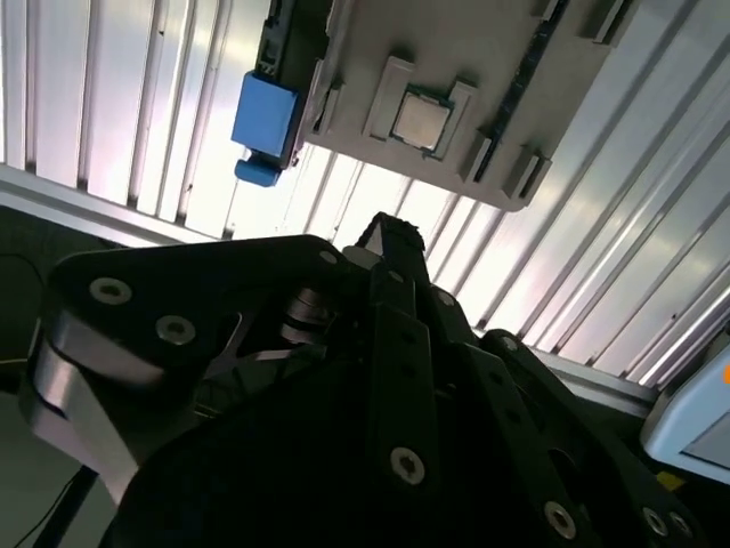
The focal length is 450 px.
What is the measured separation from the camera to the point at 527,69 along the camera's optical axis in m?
0.287

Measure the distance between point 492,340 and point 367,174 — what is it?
24.9 cm

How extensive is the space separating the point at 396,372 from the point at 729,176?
38.9 cm

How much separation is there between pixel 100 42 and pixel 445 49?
9.29 inches

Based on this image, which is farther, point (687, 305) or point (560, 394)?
point (687, 305)

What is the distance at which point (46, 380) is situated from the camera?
0.077 metres

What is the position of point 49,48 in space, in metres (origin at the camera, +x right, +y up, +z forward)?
(-0.218, 0.155, 0.311)

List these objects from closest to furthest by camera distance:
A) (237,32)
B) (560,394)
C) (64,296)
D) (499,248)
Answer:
1. (64,296)
2. (560,394)
3. (237,32)
4. (499,248)

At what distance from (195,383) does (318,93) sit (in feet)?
0.540

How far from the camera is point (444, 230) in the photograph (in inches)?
14.65

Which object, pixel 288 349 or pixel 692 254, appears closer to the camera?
pixel 288 349

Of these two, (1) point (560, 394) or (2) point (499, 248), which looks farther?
(2) point (499, 248)

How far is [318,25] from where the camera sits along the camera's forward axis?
0.532 ft

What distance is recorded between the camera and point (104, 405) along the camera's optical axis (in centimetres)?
6.9

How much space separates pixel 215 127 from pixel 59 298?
29.5cm

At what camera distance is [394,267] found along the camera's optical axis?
0.131 metres

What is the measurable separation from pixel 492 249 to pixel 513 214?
0.114 ft

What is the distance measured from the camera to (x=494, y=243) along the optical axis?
37.7 cm

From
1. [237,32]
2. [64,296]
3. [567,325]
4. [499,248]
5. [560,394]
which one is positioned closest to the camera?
[64,296]

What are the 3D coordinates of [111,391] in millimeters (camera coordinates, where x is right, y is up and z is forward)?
(-40, -19, 72)

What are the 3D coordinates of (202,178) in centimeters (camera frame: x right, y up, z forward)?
(-12.6, 7.3, 35.6)

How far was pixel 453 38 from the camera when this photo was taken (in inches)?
11.57

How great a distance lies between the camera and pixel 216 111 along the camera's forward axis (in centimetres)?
33.0
